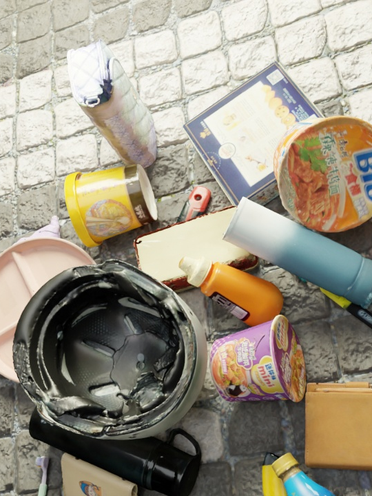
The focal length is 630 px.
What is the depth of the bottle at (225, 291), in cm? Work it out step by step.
Opposite edges: (182, 257), (273, 318)
Physical size ≈ 14.8 cm
Size in the image = √((273 - 182)² + (318 - 257)²) = 110 px
Distance = focal length · physical size / size in the image = 630 · 14.8 / 110 = 84.8 cm
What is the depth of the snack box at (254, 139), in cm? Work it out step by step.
Opposite edges: (211, 174), (313, 103)
Physical size ≈ 18.8 cm
Size in the image = √((313 - 211)² + (174 - 103)²) = 124 px
Distance = focal length · physical size / size in the image = 630 · 18.8 / 124 = 95.5 cm
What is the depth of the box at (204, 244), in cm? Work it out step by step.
Opposite edges: (134, 244), (236, 211)
Physical size ≈ 15.3 cm
Size in the image = √((236 - 134)² + (244 - 211)²) = 107 px
Distance = focal length · physical size / size in the image = 630 · 15.3 / 107 = 90.1 cm
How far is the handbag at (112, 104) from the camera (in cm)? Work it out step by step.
Opposite edges: (77, 49), (149, 166)
Physical size ≈ 21.5 cm
Size in the image = √((149 - 77)² + (166 - 49)²) = 137 px
Distance = focal length · physical size / size in the image = 630 · 21.5 / 137 = 98.9 cm
